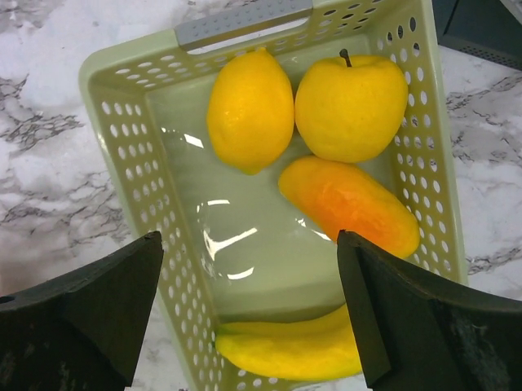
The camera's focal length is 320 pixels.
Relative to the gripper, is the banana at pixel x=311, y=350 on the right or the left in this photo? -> right
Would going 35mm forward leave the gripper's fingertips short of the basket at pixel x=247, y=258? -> yes
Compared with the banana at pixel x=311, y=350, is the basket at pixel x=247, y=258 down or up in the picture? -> up
